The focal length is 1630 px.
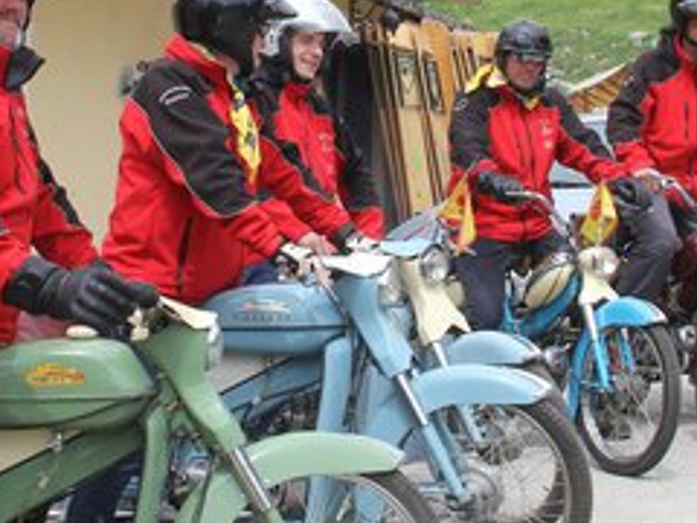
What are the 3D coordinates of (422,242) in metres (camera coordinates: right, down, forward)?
(0.25, -0.06, 5.40)

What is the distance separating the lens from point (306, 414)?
5.23 metres

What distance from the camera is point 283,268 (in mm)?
5051

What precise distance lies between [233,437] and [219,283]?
136 centimetres

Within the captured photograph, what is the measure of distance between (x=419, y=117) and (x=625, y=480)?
9.03 meters

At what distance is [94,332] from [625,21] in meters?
49.3

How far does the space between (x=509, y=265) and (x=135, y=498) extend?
359cm

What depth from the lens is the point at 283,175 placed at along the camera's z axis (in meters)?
6.09

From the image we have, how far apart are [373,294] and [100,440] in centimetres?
122

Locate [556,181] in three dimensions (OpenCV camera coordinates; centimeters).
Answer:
(165, -63, 1295)

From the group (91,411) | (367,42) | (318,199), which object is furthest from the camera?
(367,42)

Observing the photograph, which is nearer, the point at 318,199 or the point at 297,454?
the point at 297,454

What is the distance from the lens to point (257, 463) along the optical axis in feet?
13.5

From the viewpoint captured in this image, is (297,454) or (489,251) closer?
(297,454)

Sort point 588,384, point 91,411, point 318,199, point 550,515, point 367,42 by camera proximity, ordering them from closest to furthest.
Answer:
point 91,411
point 550,515
point 318,199
point 588,384
point 367,42

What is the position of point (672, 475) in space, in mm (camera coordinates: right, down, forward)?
(1421, 936, 7179)

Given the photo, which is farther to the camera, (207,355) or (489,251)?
(489,251)

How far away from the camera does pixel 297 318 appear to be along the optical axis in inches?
200

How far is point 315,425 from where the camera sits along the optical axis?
5145 millimetres

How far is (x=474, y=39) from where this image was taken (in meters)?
17.7

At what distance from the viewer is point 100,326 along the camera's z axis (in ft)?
12.1

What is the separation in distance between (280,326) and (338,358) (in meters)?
0.21

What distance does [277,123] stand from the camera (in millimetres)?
6620
